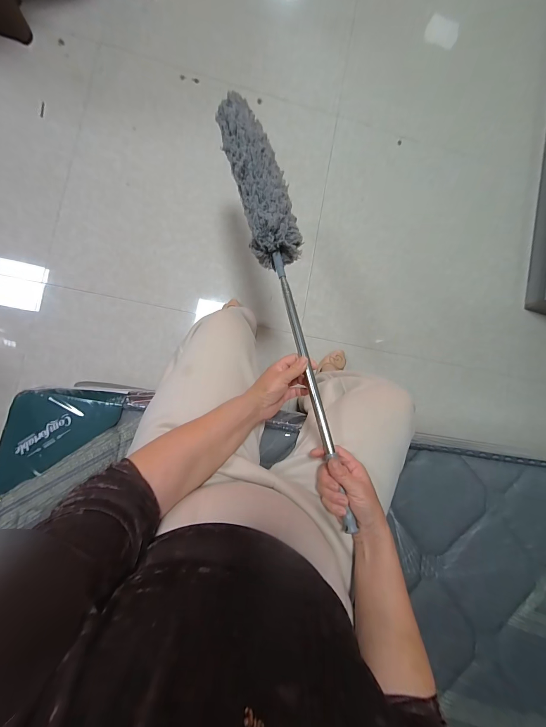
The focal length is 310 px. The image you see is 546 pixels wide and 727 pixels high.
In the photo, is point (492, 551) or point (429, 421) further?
point (429, 421)

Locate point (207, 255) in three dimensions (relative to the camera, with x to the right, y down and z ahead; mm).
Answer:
(-201, -330, 949)

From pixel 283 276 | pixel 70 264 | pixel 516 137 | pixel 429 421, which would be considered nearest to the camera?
pixel 283 276

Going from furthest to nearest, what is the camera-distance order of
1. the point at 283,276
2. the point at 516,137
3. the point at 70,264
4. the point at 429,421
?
1. the point at 516,137
2. the point at 429,421
3. the point at 70,264
4. the point at 283,276

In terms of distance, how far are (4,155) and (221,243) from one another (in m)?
0.629

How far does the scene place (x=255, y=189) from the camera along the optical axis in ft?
1.766

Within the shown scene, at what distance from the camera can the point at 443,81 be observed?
1048 mm

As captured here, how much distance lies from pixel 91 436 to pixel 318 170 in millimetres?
1019

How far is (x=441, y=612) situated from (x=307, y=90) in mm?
1417

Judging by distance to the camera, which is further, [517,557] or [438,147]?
[438,147]

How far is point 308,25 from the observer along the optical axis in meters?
1.017

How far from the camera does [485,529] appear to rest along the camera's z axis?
56.3 centimetres

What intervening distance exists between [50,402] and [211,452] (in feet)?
0.888

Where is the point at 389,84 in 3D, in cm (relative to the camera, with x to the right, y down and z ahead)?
(38.5, -92.6, 103.3)

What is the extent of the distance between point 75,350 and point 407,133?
1250 mm

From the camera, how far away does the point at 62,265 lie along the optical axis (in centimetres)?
87.7

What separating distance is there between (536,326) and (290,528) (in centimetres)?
108.2

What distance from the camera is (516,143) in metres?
1.096

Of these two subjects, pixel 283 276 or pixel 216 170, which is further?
pixel 216 170

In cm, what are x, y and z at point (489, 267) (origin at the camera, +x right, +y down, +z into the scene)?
(72.7, -32.1, 104.5)

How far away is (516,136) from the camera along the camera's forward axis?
3.614 feet

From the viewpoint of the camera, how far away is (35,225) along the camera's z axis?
87.8 centimetres

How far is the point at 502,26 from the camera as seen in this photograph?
3.616 feet
